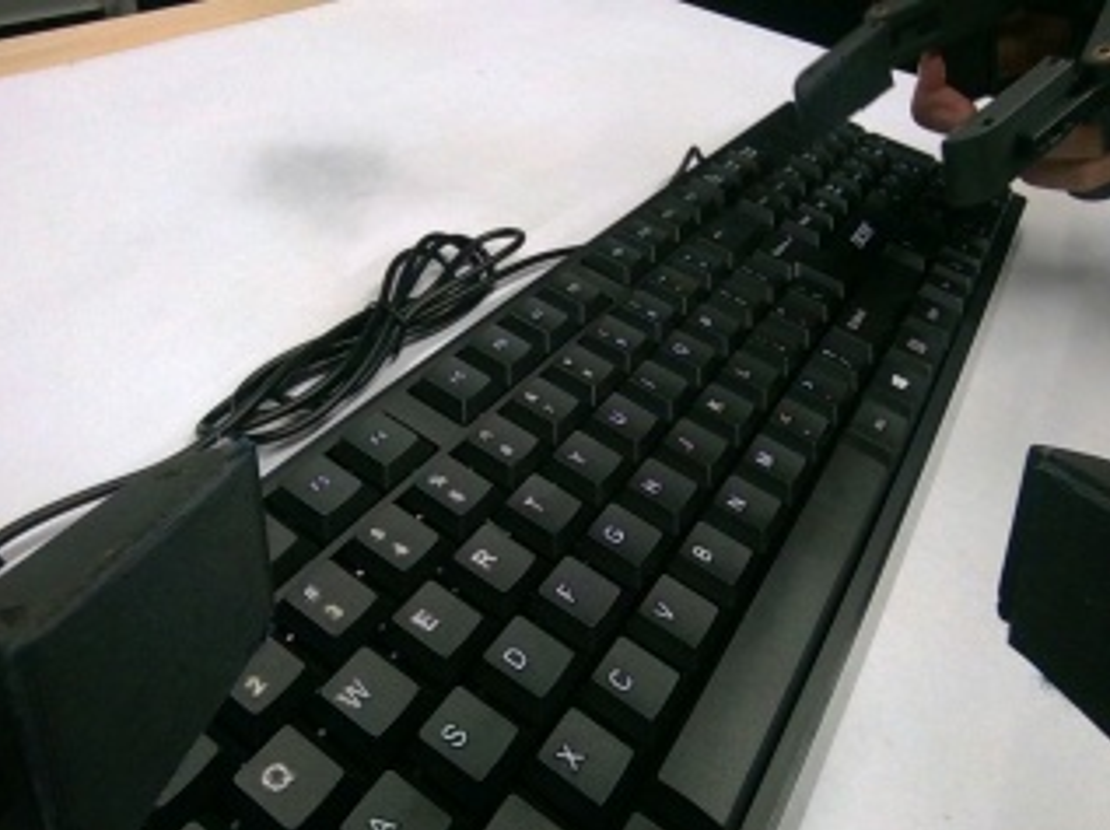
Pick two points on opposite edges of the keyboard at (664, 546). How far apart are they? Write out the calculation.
Physical size ≈ 13.1 cm
Edges: (345, 419), (856, 623)
Size in pixels = √((856 − 345)² + (623 − 419)²) = 550 px
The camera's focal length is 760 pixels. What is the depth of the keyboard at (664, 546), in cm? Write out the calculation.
Distance = focal length × physical size / size in pixels = 760 × 13.1 / 550 = 18.1 cm
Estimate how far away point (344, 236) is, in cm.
28.1
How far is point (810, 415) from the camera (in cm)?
21.5
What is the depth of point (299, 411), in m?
0.21
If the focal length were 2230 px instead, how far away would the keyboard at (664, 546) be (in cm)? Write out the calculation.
Distance = focal length × physical size / size in pixels = 2230 × 13.1 / 550 = 53.1 cm
